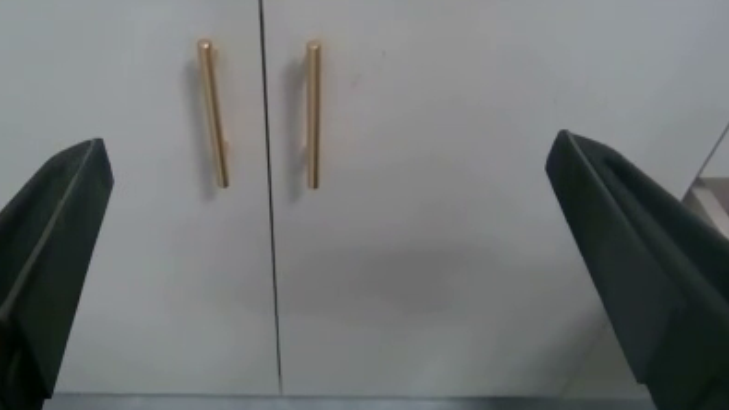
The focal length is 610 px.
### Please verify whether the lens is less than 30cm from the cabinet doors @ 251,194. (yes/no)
No.

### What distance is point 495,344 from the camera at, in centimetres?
74.2

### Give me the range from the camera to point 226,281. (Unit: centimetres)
60.9

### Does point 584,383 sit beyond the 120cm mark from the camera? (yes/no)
No.

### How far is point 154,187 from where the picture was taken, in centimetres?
50.5

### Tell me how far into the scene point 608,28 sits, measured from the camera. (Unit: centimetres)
43.9

